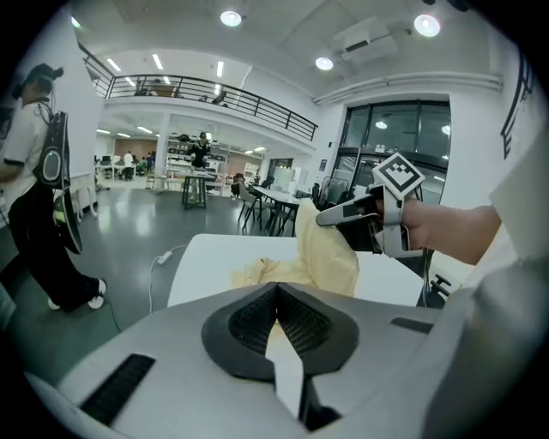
* **depth to the spot at pixel (253,149):** 620 cm
* **the spot at pixel (184,192) camera range:** 263 cm
* **sensor-to-spot at pixel (350,223) distance:** 22 cm
* **distance camera to the spot at pixel (226,273):** 34 cm
* **the spot at pixel (341,161) depth estimate:** 426 cm
* **the spot at pixel (319,127) camera distance:** 470 cm
* **depth of the spot at pixel (216,129):** 421 cm
